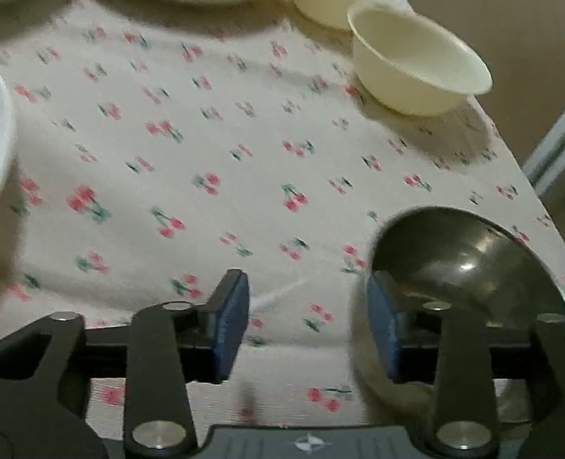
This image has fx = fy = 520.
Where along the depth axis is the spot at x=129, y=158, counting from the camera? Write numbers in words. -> twenty-five centimetres
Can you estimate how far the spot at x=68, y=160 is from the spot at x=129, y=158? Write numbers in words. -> three centimetres
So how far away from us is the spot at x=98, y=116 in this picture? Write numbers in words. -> twenty-six centimetres
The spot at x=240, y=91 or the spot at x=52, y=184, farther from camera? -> the spot at x=240, y=91
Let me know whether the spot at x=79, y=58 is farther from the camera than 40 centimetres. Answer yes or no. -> no
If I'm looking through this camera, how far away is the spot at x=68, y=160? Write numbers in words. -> twenty-three centimetres
